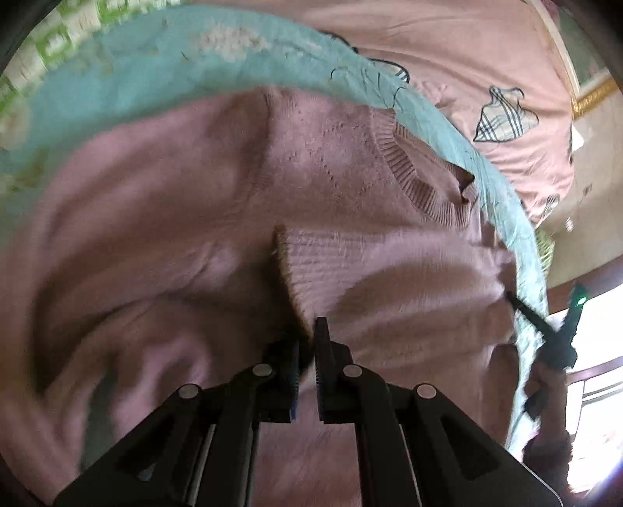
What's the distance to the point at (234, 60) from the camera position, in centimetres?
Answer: 13.9 centimetres
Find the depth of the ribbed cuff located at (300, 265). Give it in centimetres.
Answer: 10.9 centimetres
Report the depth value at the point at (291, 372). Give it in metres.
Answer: 0.077 metres
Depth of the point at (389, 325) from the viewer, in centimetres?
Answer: 13.8 centimetres
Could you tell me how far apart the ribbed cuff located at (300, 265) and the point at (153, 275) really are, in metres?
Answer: 0.064 metres
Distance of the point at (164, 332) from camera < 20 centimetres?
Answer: Yes
